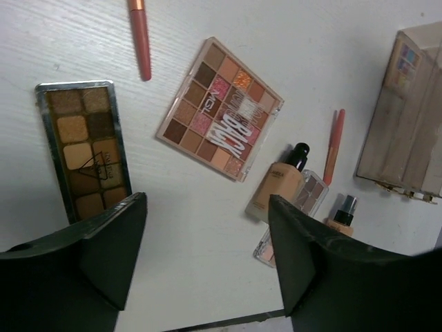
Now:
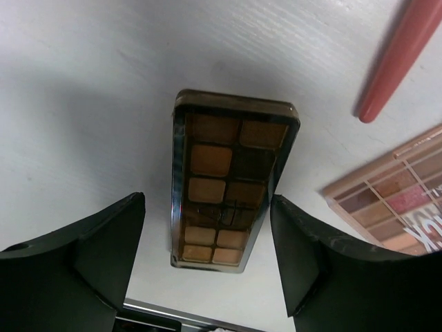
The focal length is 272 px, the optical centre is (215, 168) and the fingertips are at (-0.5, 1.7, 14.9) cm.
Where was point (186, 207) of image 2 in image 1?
[69, 174]
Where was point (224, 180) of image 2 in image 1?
[88, 142]
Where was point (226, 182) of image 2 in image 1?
[89, 144]
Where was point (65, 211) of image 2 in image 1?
out of view
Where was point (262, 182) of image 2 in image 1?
[113, 137]
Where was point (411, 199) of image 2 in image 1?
[202, 121]
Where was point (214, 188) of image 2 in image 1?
[83, 151]
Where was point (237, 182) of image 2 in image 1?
[98, 141]
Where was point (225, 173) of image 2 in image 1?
[86, 136]
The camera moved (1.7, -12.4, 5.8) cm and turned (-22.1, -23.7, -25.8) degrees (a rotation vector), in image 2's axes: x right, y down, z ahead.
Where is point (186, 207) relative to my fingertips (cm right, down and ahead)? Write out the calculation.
Match in image 1: (69, 174)
Lens distortion: small
Corrected for the turn = (69, 174) rotated by (22.1, 23.7, 25.8) degrees = (219, 32)
Shift in y = 32 − 207 = -175 px
Pixels from centre = 32 − 168 = -136 px
Depth = (focal length × move down − pixels from centre × move ahead) ÷ shift = (272 × (-12.4) − (-136) × 5.8) ÷ (-175) = (-3372.8 − (-788.8)) ÷ (-175) = -2584 ÷ (-175) = 14.8 cm
Right of the camera = (x − centre x) × depth ÷ focal length = (186 − 215) × 14.8 ÷ 272 = -1.6 cm
Down from the camera = (y − centre y) × depth ÷ focal length = (207 − 168) × 14.8 ÷ 272 = 2.1 cm
Offset = (right, down, depth) − fingertips = (-1.6, 2.1, 14.8) − (-0.5, 1.7, 14.9) = (-1.1, 0.4, -0.1) cm
Would closing now pinch that exact spot? yes
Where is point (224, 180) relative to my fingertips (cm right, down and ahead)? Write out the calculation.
Match in image 1: (88, 142)
Lens distortion: small
Corrected for the turn = (88, 142) rotated by (22.1, 23.7, 25.8) degrees = (247, 3)
Shift in y = 3 − 180 = -177 px
Pixels from centre = 3 − 168 = -165 px
Depth = (focal length × move down − pixels from centre × move ahead) ÷ shift = (272 × (-12.4) − (-165) × 5.8) ÷ (-177) = (-3372.8 − (-957)) ÷ (-177) = -2415.8 ÷ (-177) = 13.6 cm
Right of the camera = (x − centre x) × depth ÷ focal length = (224 − 215) × 13.6 ÷ 272 = 0.4 cm
Down from the camera = (y − centre y) × depth ÷ focal length = (180 − 168) × 13.6 ÷ 272 = 0.6 cm
Offset = (right, down, depth) − fingertips = (0.4, 0.6, 13.6) − (-0.5, 1.7, 14.9) = (0.9, -1.1, -1.3) cm
Would closing now pinch that exact spot? maybe
